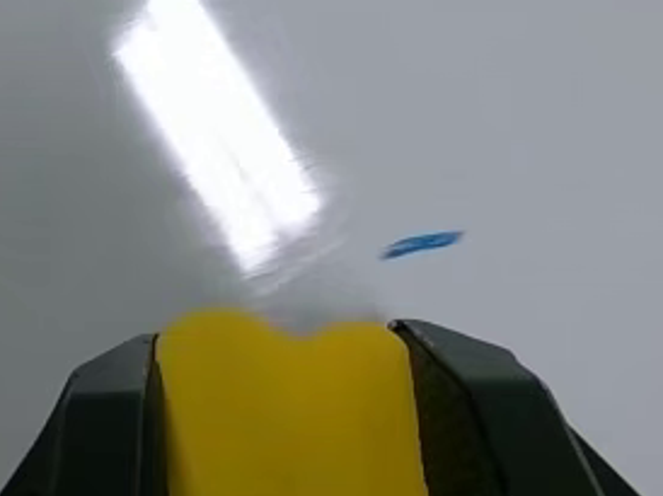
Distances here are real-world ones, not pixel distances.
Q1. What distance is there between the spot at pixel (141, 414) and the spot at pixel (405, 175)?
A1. It comes to 0.057 meters.

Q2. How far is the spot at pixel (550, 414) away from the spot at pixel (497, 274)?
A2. It comes to 0.041 meters.

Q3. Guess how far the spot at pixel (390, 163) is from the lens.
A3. Its depth is about 0.124 meters.

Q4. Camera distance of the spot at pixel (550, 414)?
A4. The spot at pixel (550, 414) sits about 0.083 meters away.

